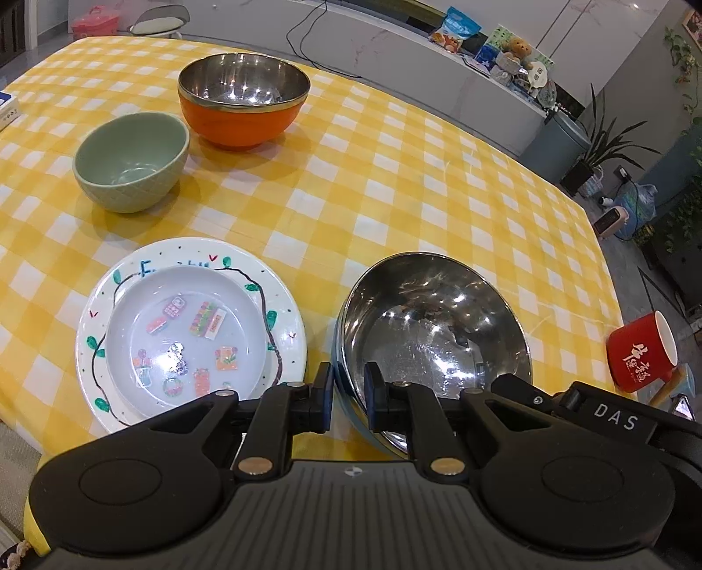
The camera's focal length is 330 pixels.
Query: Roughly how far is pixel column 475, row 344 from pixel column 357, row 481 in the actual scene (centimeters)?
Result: Somewhere around 16.3 cm.
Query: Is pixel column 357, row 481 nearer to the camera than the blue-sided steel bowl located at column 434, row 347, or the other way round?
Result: Pixel column 357, row 481, I think.
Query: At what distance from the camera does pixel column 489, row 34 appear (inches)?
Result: 45.8 in.
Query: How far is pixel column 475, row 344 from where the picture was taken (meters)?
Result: Estimated at 0.199 m.
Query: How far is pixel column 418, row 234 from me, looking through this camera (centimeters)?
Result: That's 29.8 cm.
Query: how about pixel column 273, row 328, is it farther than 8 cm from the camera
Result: Yes.
